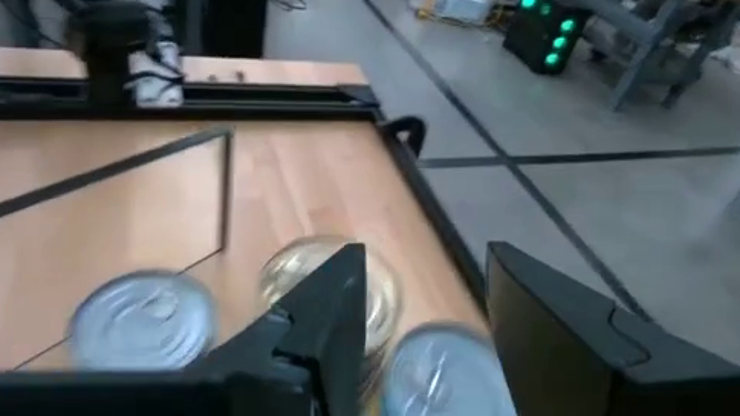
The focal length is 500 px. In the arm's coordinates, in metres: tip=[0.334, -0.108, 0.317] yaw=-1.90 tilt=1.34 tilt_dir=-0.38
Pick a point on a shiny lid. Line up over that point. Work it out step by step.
Shiny lid: pixel (141, 328)
Going straight down, the gripper lands: below the image
Error right in the image: about -0.119 m
Error up in the image: about 0.128 m
Image right, in the arm's axes = (cos(yaw), sin(yaw)) = (cos(-1.90), sin(-1.90)) = (-0.323, -0.946)
Image up, in the arm's axes = (-sin(yaw), cos(yaw)) = (0.946, -0.323)
Move = error right * image right + error up * image up = -0.119 * (-0.323, -0.946) + 0.128 * (0.946, -0.323) = (0.160, 0.071) m
Target = tip + move = (0.334, -0.108) + (0.160, 0.071) = (0.494, -0.037) m
Distance to move = sqrt(0.160^2 + 0.071^2) = 0.175 m
Lined up already (within 0.02 m)? 0.175 >= 0.02, so no
